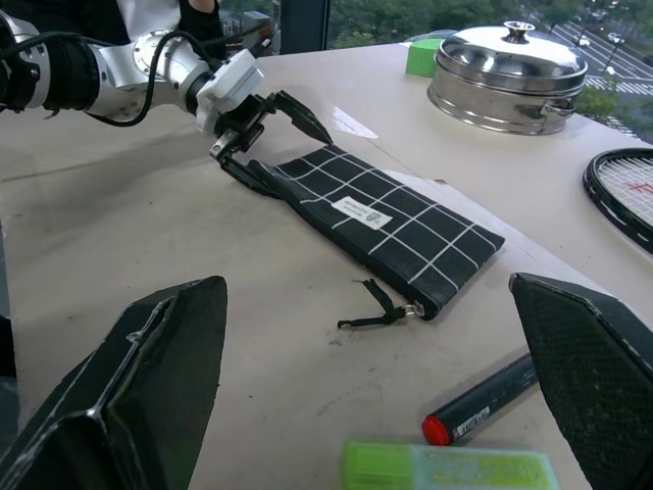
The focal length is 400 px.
The point at (28,306) appears at a camera distance of 27.2 centimetres.
The point at (647,309) sits 30.9 centimetres from the camera.
Looking through the camera, the point at (342,173) is about 40.4 centimetres away.
Looking through the camera, the point at (210,331) is about 8.8 centimetres away.
